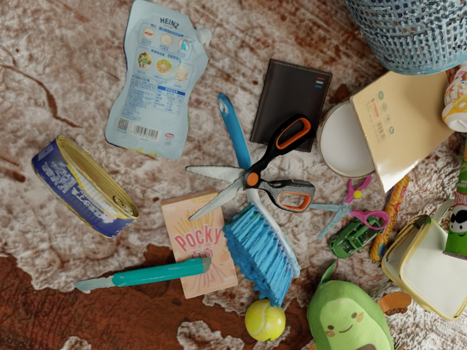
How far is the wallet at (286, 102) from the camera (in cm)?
66.5
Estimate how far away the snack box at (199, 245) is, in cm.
68.9
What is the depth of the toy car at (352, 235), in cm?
73.9
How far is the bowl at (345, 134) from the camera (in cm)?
67.2
